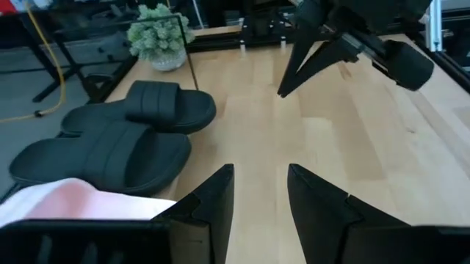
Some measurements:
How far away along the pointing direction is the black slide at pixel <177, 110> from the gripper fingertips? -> 235 mm
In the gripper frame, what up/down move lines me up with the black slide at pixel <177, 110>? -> 28 mm down
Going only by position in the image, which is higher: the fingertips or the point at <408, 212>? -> the fingertips
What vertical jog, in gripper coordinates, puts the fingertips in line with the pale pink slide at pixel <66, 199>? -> 90 mm down
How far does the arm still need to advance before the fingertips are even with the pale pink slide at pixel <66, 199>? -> 108 mm
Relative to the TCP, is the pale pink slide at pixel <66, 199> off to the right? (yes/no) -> no
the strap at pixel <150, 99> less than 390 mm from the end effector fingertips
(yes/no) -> yes
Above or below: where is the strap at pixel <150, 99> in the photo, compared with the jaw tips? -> above
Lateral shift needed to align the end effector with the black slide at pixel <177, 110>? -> 96 mm left
